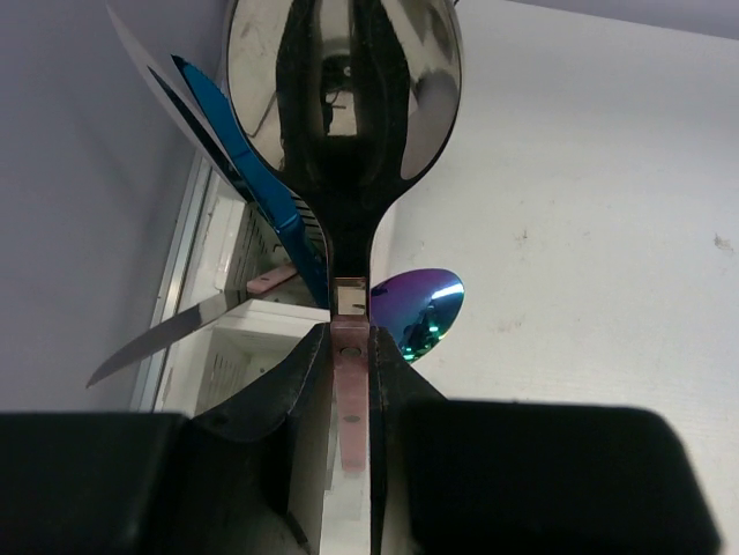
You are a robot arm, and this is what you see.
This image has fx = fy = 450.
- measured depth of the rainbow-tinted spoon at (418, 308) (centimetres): 21.3
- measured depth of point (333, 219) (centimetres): 11.7
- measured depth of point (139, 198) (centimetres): 36.3
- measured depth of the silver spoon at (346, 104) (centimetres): 10.3
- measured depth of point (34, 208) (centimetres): 24.9
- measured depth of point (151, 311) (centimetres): 40.5
